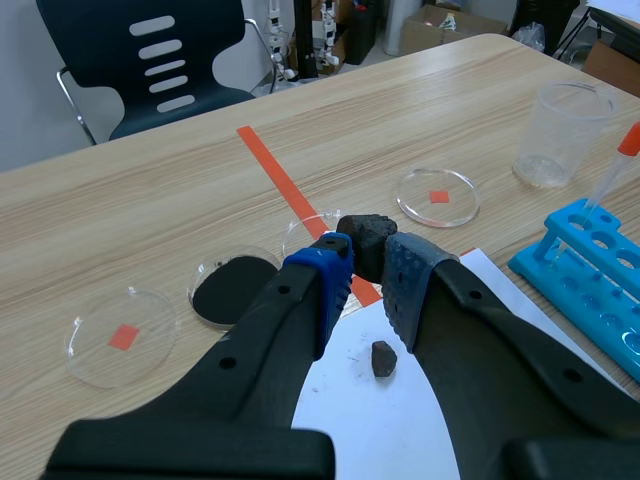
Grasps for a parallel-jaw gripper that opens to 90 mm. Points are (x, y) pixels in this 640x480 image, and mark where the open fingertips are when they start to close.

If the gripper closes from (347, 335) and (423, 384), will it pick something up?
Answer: Yes

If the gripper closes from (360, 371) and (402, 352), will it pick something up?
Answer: Yes

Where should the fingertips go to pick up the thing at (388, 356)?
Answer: [[357, 361], [408, 362]]

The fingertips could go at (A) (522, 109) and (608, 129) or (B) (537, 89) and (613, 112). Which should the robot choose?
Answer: A

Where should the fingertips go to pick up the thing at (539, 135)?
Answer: [[522, 109], [610, 135]]

